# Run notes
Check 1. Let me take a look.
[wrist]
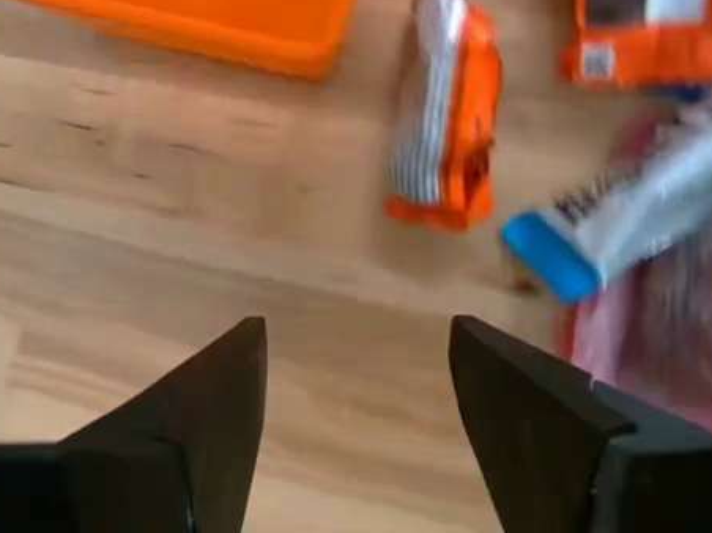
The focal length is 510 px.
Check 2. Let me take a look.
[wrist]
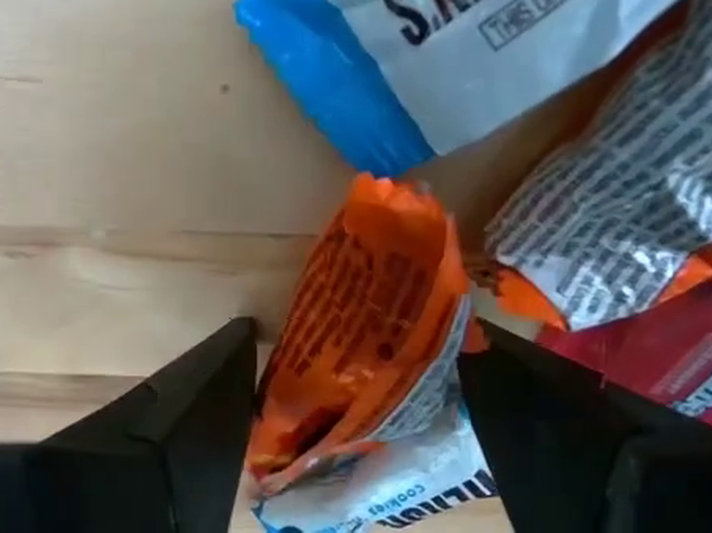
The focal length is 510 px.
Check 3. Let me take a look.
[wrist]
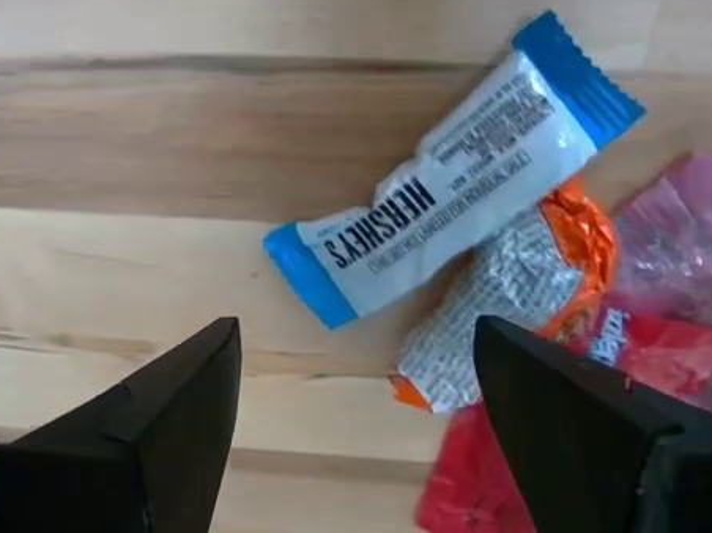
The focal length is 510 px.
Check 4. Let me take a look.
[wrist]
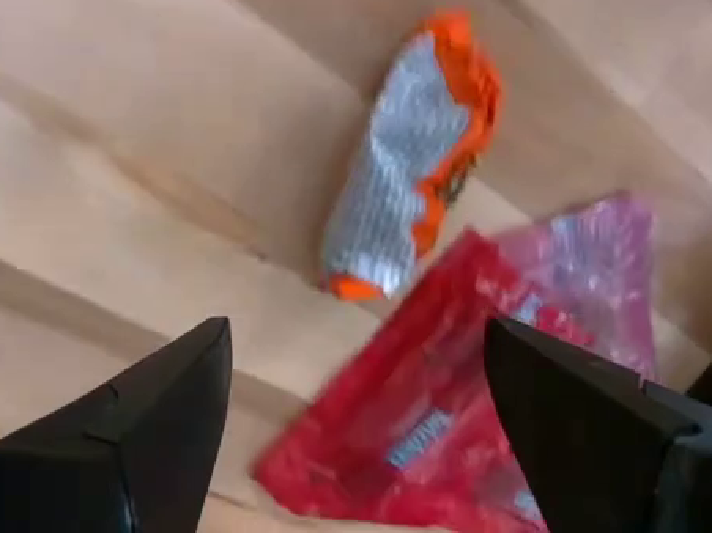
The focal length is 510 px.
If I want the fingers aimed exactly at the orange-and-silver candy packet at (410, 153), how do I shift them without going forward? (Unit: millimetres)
right 13 millimeters and up 33 millimeters
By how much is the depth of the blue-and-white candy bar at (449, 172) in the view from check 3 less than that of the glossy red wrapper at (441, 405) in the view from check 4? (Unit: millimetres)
50 millimeters
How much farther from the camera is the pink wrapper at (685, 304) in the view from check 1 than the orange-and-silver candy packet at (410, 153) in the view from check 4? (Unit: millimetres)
21 millimeters
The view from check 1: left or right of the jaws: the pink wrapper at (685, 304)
right
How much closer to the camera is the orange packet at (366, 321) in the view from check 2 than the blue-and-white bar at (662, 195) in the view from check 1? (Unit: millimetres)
55 millimeters
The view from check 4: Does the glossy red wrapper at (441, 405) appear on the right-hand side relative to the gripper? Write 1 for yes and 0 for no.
1
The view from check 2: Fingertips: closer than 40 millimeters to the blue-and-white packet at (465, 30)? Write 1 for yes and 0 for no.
0
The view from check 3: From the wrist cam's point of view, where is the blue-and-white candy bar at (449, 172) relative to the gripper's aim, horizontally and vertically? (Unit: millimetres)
right 19 millimeters and up 32 millimeters
